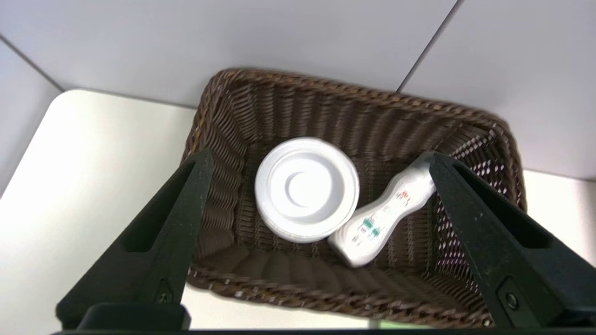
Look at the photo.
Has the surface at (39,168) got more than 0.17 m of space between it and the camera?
Yes.
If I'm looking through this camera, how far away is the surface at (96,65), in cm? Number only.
33.2
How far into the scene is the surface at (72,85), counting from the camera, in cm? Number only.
38.4
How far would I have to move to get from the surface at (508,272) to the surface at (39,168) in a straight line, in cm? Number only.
45.1
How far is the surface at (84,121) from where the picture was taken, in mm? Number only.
375
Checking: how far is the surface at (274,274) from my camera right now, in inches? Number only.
10.0
